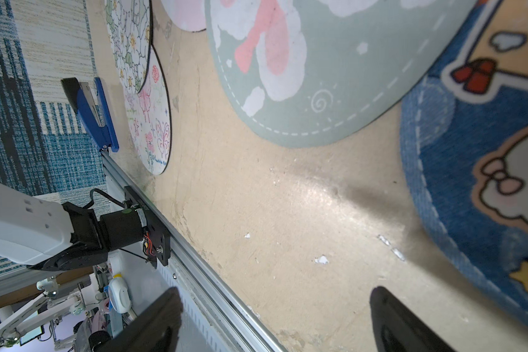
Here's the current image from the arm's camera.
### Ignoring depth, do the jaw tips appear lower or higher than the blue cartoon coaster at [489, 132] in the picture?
lower

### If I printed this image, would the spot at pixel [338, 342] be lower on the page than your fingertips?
yes

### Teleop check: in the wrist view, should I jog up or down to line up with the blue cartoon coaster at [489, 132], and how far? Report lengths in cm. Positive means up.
6.8

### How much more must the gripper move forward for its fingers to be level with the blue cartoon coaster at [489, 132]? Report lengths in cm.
2.0

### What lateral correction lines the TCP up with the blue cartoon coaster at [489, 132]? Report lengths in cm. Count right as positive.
8.3

